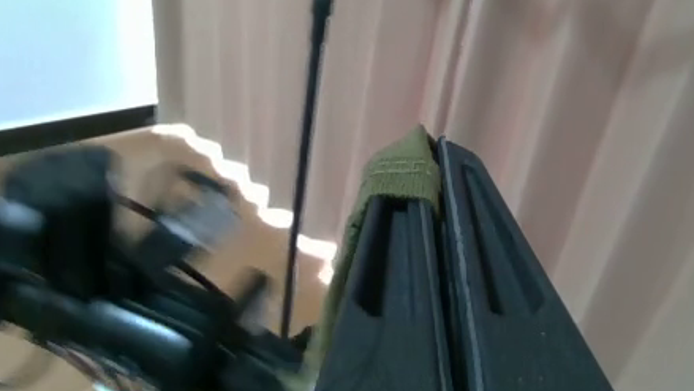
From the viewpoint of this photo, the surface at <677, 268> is 74.7 cm away.
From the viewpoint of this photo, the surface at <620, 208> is 78.3 cm away.
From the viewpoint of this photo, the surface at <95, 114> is 188.1 cm away.
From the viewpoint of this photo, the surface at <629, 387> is 89.0 cm away.
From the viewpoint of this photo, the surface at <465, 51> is 83.3 cm away.
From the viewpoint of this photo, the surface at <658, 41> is 65.6 cm away.
